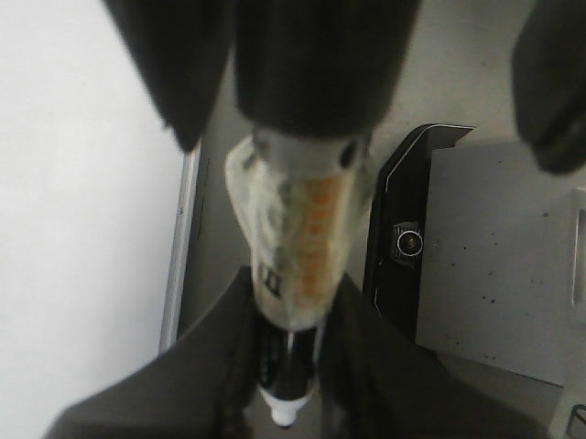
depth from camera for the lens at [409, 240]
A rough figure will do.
875 millimetres

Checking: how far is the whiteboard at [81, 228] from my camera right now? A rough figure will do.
335 millimetres

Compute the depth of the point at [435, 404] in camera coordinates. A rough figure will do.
65 millimetres

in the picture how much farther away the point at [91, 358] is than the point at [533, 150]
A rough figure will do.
272 millimetres

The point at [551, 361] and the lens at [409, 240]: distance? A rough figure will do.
380 millimetres

